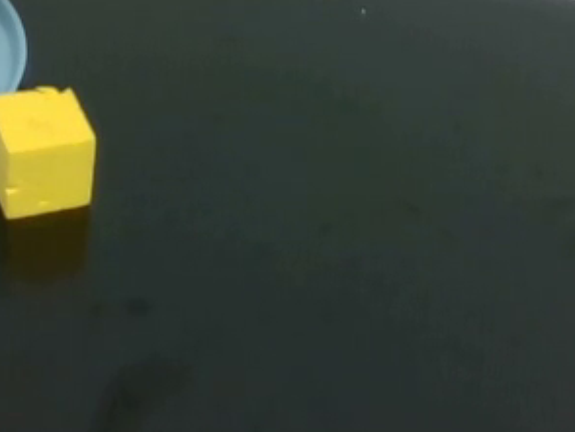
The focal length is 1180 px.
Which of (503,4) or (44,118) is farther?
(503,4)

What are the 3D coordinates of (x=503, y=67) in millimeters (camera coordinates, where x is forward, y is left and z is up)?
(594, -109, 75)

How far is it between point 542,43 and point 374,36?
0.09 meters

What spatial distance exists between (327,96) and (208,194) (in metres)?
0.09

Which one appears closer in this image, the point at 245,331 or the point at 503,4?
the point at 245,331

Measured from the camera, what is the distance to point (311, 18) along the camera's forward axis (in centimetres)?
59.3

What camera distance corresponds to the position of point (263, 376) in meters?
0.43

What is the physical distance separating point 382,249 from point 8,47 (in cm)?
19.0

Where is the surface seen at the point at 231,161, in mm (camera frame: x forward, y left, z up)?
(509, 24, 24)

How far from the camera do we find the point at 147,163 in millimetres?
498

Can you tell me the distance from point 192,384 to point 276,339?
39 mm

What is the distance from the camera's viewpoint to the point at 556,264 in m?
0.50

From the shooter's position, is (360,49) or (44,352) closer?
(44,352)

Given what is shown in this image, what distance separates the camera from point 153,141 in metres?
0.51

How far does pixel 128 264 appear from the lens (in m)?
0.46

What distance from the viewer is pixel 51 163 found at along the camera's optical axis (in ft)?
1.48

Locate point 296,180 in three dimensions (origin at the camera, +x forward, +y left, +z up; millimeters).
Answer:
(508, -4, 15)

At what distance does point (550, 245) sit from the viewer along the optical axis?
1.675ft

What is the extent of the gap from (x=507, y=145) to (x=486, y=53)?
70mm

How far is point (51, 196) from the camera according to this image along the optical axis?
0.46 meters

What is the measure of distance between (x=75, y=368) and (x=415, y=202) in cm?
17.2
